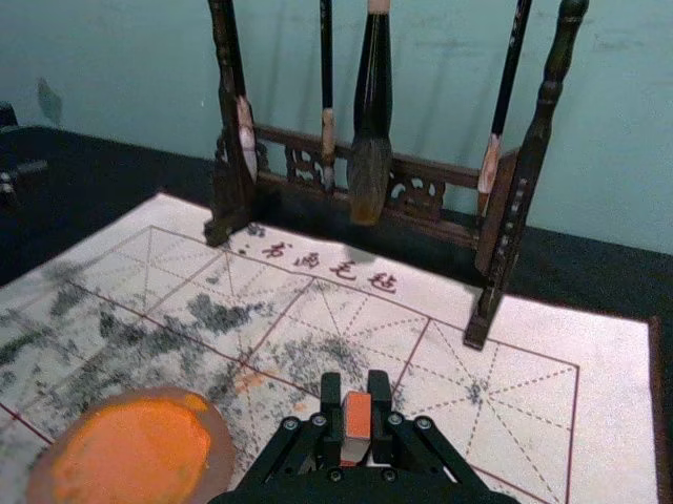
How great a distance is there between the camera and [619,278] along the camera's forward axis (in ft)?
1.09

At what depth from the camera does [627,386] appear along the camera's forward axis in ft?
0.83

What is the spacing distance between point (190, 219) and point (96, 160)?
0.25 m

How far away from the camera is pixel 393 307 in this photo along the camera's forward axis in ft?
1.05

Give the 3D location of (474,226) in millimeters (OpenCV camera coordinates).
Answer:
(101, -19, 296)

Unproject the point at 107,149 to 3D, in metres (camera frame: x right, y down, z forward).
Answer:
(-0.335, -0.153, 0.609)

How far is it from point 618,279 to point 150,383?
363 millimetres

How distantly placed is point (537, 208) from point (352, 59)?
23.0 cm

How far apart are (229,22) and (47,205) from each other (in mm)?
328

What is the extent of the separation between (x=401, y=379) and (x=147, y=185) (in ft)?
1.31

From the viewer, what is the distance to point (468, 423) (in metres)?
0.24

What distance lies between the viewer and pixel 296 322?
31.0cm

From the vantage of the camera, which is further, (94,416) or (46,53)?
(46,53)

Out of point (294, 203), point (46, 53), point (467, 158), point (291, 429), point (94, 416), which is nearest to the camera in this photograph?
point (291, 429)

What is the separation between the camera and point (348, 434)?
14.6 cm

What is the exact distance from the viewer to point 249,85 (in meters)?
0.48

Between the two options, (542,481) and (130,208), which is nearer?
(542,481)

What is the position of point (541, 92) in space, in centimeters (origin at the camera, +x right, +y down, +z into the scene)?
(11.4, -8.8, 22.7)

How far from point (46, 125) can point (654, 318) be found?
0.87 m

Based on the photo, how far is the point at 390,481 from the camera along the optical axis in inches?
4.19

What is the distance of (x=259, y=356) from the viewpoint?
0.29 metres

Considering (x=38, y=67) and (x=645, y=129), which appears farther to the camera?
(x=38, y=67)

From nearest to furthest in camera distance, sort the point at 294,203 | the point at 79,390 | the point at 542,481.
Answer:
the point at 542,481 < the point at 79,390 < the point at 294,203
